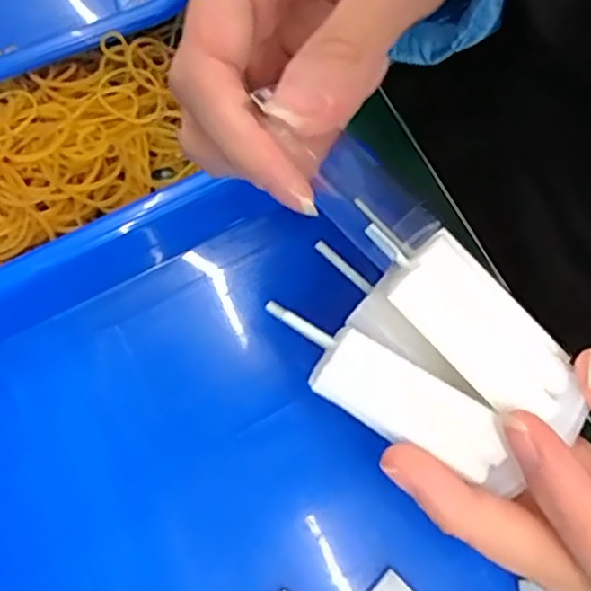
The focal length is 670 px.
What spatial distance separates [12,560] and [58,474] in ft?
0.105

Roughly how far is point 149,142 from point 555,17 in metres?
0.170

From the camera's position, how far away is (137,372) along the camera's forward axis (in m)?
0.271

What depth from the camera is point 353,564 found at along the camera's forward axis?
248 mm

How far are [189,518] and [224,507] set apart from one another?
1.3 centimetres

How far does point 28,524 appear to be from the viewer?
25.5 centimetres

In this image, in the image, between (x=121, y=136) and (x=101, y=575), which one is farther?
(x=121, y=136)

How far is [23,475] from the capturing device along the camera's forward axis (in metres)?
0.260

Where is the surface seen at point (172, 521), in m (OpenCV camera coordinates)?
(-0.046, 0.082, 0.256)

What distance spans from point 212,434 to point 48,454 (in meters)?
0.063

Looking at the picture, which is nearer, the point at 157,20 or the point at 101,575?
the point at 101,575

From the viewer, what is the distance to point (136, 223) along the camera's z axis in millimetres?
261

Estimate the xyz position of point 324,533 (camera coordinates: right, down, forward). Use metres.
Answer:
(0.010, 0.085, 0.253)

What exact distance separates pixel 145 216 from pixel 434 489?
0.510 feet

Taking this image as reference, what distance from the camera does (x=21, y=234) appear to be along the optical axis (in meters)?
0.267

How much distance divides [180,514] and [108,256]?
101mm

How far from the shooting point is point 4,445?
0.859ft

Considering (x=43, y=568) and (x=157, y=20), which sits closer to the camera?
(x=43, y=568)

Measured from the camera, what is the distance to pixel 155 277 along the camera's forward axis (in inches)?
10.94

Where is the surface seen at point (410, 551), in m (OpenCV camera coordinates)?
(0.040, 0.089, 0.250)

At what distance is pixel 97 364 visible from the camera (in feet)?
0.886
